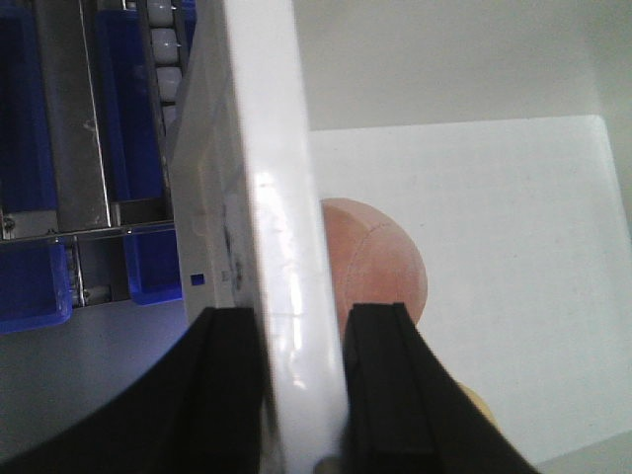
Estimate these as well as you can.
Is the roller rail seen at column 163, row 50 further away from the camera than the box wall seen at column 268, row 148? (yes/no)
yes

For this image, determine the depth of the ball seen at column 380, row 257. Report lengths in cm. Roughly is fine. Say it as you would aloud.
twenty-six centimetres

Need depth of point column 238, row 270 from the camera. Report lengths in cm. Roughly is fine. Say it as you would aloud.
twelve centimetres

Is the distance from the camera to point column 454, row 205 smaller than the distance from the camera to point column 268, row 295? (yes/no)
no

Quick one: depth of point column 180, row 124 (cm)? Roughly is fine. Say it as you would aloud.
twenty-five centimetres

